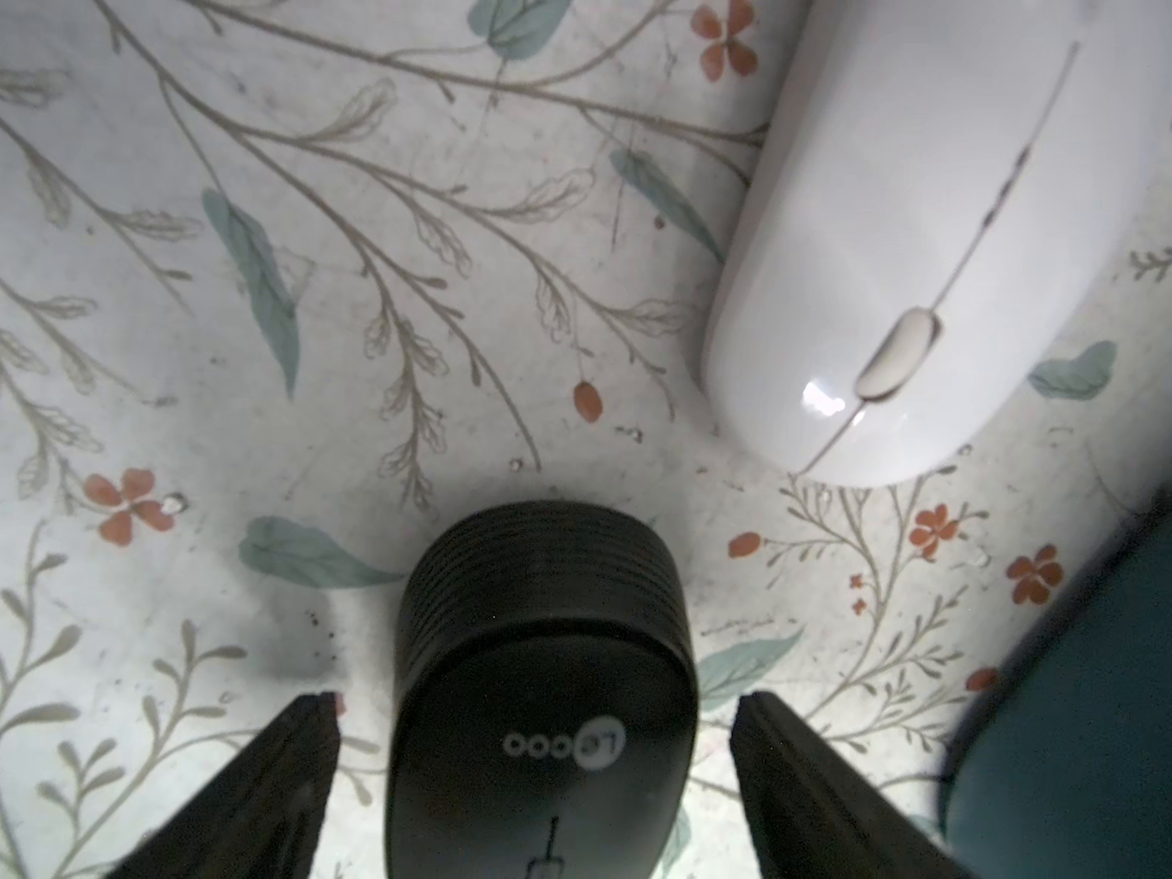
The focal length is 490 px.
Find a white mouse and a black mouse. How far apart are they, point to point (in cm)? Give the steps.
White mouse: at (922, 250), depth ≈ 7.8 cm
Black mouse: at (541, 730), depth ≈ 8.0 cm
Difference in the image plane ≈ 9.4 cm
Depth difference = 8.0 - 7.8 = 0.2 cm
Distance = √(difference in the image plane² + depth difference²) = √(9.4² + 0.2²) = 9.4 cm
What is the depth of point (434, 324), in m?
0.10
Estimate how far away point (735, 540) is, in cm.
11.4
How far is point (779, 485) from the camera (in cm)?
11.3
